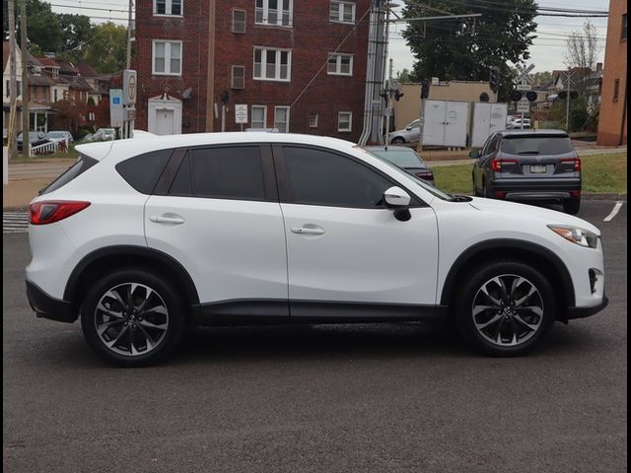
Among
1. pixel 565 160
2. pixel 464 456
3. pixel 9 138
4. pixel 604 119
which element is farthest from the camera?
pixel 9 138

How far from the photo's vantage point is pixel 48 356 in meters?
6.81

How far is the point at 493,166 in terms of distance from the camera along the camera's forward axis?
16.4 meters

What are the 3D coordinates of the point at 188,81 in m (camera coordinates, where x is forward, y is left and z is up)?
(46.22, 6.98, 8.55)

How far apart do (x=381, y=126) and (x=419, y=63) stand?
56.1ft

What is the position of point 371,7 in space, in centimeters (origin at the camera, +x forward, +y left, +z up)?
(4825, -320, 1318)

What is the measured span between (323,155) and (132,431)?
2640 millimetres

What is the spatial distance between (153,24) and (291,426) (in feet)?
142

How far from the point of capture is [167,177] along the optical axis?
650 cm

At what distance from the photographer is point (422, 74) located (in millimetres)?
64188

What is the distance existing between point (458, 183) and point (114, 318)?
56.0ft

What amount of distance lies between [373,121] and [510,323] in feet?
142

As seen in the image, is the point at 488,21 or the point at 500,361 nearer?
the point at 500,361

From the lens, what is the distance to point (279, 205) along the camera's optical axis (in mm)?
6383

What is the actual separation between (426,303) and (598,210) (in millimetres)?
12935

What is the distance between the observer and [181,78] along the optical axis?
4616 cm

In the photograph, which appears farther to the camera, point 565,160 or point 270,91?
point 270,91

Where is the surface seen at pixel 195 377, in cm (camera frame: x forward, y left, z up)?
(614, 88, -104)

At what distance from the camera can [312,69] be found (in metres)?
48.4

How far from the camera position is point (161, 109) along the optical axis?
1820 inches

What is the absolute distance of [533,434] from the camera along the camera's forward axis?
491 centimetres

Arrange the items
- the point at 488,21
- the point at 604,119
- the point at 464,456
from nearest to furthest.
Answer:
the point at 464,456, the point at 604,119, the point at 488,21

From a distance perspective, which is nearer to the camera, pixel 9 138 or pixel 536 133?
pixel 536 133
